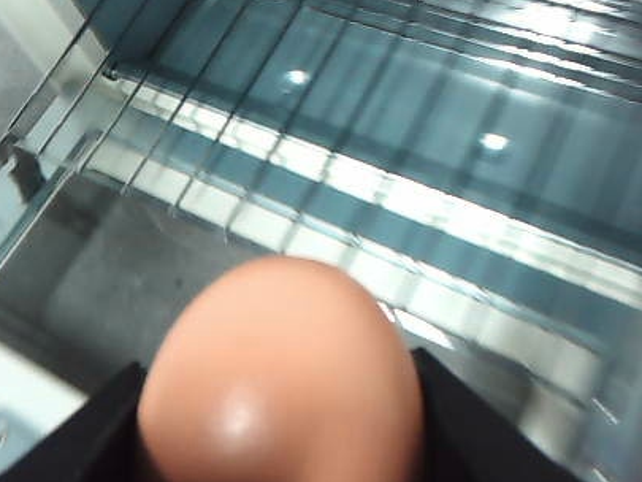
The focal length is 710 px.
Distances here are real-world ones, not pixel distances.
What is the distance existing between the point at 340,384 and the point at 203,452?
19mm

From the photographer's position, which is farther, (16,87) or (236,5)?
(16,87)

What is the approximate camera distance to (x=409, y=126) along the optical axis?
0.34m

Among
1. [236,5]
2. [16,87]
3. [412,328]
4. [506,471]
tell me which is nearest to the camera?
[506,471]

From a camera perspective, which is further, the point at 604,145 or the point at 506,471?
the point at 604,145

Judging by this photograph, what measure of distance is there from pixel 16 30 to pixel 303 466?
11.71 inches

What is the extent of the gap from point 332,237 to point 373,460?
238 millimetres

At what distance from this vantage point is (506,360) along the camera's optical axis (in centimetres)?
30.0

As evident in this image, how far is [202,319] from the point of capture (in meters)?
0.10

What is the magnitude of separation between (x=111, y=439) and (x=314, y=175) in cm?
25.2

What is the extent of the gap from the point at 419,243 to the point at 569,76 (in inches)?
4.18

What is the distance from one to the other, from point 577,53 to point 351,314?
282mm

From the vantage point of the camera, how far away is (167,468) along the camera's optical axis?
90 mm

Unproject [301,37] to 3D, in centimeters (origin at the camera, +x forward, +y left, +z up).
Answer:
(37.1, 1.0, 10.7)

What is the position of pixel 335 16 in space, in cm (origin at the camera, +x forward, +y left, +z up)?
(37.3, -0.8, 11.9)

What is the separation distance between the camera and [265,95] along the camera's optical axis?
358mm

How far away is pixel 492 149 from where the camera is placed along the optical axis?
327 millimetres

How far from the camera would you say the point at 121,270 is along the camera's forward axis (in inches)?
13.81

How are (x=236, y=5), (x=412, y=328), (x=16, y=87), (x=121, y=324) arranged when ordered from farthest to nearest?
(x=16, y=87)
(x=236, y=5)
(x=121, y=324)
(x=412, y=328)

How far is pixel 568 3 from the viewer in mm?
341

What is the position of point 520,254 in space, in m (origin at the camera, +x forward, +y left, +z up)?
(0.298, -0.081, -0.005)

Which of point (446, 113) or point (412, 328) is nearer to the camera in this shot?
point (412, 328)

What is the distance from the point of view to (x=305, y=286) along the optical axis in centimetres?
9.8
